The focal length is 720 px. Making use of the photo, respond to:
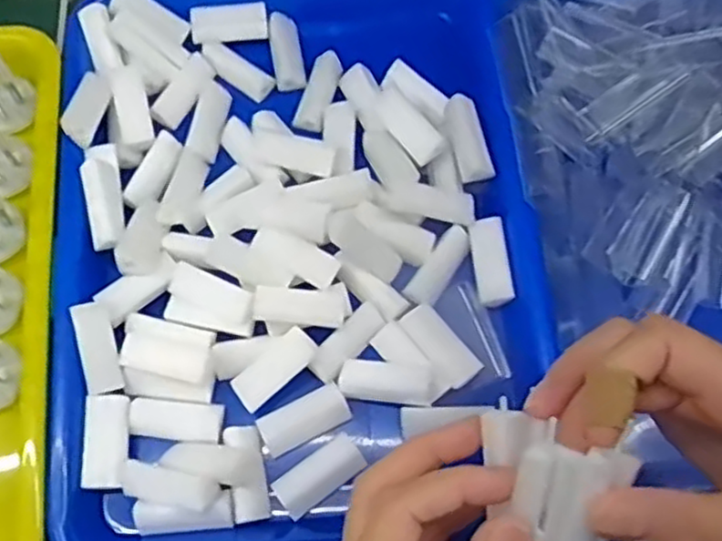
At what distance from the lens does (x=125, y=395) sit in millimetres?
359

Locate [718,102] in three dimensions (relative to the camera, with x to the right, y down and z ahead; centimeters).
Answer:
(19.0, -8.9, 39.8)

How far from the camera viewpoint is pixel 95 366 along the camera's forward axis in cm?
35.5

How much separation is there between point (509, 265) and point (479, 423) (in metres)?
0.116

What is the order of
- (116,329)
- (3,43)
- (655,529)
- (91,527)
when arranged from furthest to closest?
(3,43) > (116,329) > (91,527) > (655,529)

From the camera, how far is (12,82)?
0.401 meters

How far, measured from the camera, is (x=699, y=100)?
0.401 meters

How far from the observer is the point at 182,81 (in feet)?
1.394

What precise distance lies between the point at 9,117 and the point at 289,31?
0.557 feet

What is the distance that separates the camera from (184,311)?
14.65 inches

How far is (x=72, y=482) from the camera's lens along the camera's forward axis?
1.096 ft

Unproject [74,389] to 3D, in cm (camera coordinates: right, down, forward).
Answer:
(-14.2, 5.9, 34.8)

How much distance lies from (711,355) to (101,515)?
10.73 inches

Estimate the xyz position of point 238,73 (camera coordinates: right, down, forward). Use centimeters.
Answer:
(-7.2, -11.6, 42.7)

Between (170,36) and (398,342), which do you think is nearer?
(398,342)

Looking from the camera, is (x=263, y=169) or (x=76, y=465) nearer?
(x=76, y=465)

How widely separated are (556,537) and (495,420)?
1.86 inches

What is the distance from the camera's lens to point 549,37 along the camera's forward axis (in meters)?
0.400

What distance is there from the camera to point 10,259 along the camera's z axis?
1.243 ft

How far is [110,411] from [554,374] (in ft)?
0.701

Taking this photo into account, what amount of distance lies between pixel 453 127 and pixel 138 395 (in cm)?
22.2

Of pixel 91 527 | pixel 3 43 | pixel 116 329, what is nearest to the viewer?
pixel 91 527

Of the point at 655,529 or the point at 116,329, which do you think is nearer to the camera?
the point at 655,529
